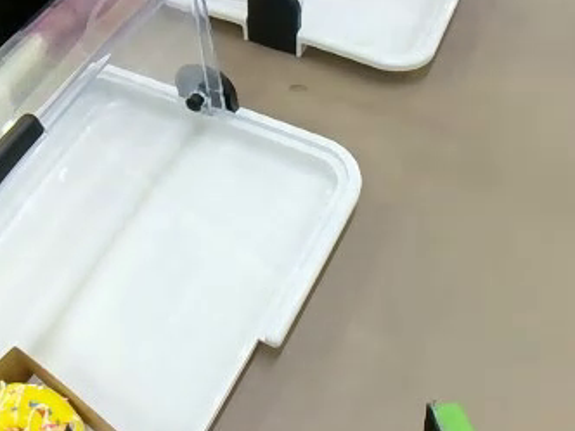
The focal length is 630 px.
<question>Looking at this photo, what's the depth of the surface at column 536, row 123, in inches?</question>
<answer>roughly 22.3 inches</answer>
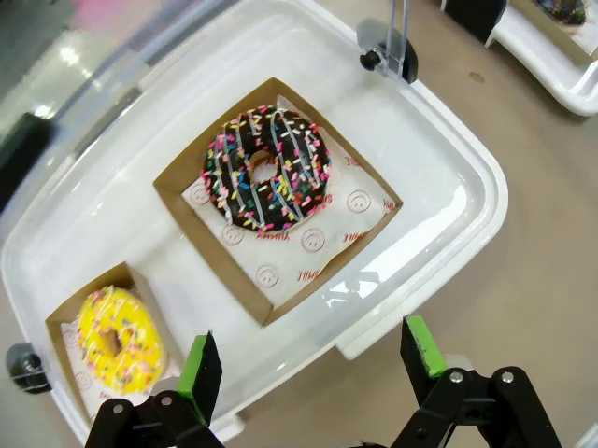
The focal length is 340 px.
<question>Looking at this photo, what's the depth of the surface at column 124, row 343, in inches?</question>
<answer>roughly 9.3 inches</answer>
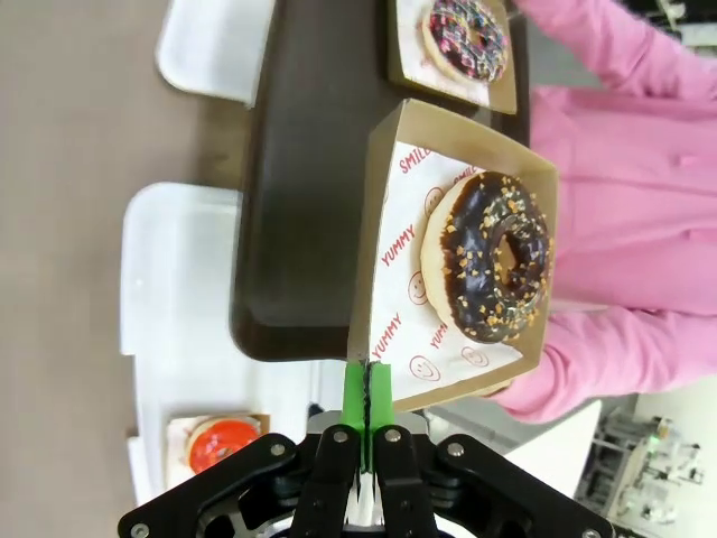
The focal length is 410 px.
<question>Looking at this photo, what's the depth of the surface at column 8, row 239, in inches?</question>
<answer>roughly 11.8 inches</answer>
